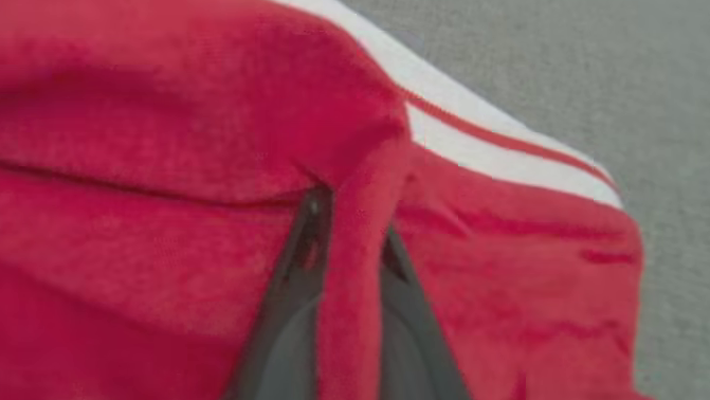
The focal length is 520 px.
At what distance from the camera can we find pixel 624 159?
0.152 m

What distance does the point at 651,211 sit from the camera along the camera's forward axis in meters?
0.143

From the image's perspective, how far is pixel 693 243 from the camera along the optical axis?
0.139m

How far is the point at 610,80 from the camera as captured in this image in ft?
0.569

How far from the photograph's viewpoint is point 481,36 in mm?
175

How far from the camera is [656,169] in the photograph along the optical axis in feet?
0.500

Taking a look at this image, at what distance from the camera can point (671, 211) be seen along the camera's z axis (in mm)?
144

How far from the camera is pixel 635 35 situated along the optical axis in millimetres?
193

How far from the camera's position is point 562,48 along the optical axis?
0.180m
